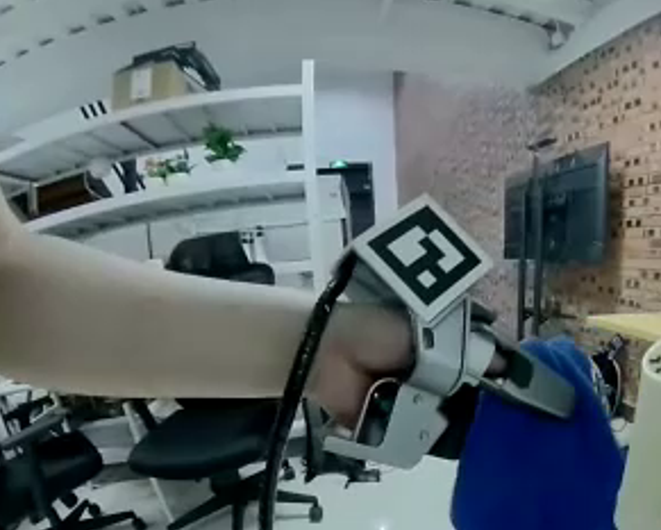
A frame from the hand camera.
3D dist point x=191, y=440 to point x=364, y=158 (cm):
547
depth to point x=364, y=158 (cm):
599
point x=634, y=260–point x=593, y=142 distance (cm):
89
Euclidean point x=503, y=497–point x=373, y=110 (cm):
642
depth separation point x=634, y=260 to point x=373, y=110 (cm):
442
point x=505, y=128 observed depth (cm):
305
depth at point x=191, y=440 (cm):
114
